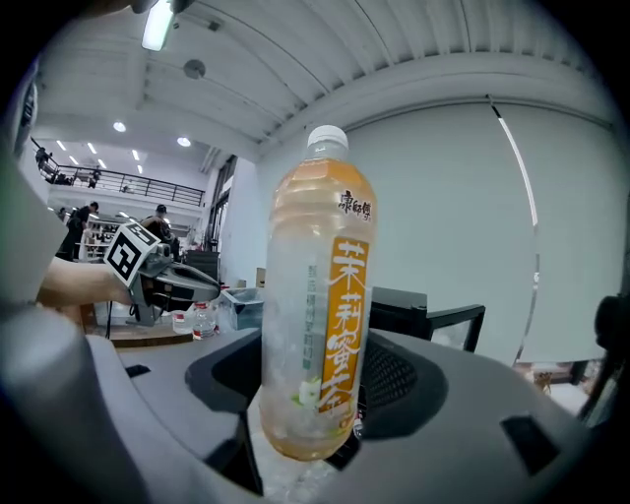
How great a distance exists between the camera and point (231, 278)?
227.1cm

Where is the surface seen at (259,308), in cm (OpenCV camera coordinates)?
(-42.0, 41.7, 103.4)

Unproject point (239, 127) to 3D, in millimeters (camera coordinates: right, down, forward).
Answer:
(-1065, -1760, 1583)

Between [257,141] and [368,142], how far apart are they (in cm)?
173.3

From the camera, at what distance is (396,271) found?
95.9 cm

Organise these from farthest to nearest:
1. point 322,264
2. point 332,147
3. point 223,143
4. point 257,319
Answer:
point 223,143 → point 257,319 → point 332,147 → point 322,264

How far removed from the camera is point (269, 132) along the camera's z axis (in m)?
1.722

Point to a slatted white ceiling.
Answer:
[394, 55]

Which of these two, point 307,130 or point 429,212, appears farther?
point 307,130

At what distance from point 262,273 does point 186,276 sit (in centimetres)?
144.8

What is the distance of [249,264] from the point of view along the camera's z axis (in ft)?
6.137

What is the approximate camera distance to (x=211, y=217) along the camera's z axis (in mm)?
4800

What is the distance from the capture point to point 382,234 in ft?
3.411

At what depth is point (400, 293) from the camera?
1.943 feet

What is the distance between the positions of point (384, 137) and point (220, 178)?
6.044m

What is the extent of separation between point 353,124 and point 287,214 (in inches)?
69.74

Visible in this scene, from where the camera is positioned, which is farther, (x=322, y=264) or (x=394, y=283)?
(x=394, y=283)

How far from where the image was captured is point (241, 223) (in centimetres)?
215.4
